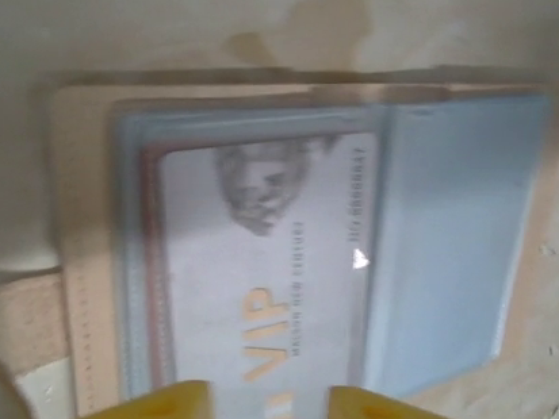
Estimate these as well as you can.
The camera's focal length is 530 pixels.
Operator: What distance separates the pale credit card located at <261, 279> from the camera?
A. 13.5 cm
B. 23.0 cm
Robot: A.
Operator: Find the depth of pixel <2, 288>.
A. 25.9 cm
B. 17.1 cm
C. 11.3 cm
Robot: C.
Operator: how far apart pixel <256, 65> and the pale credit card located at <261, 279>
A. 15.5 cm
B. 9.0 cm
C. 5.2 cm
Robot: C.
Operator: Distance of pixel <275, 375> from the lens?
A. 45.9 cm
B. 26.0 cm
C. 14.7 cm
Robot: C.
Operator: What's the as-the-crow-flies distance from pixel <2, 288> to pixel <198, 303>?
A. 2.7 cm
B. 1.7 cm
C. 1.1 cm
D. 4.4 cm
Robot: D.
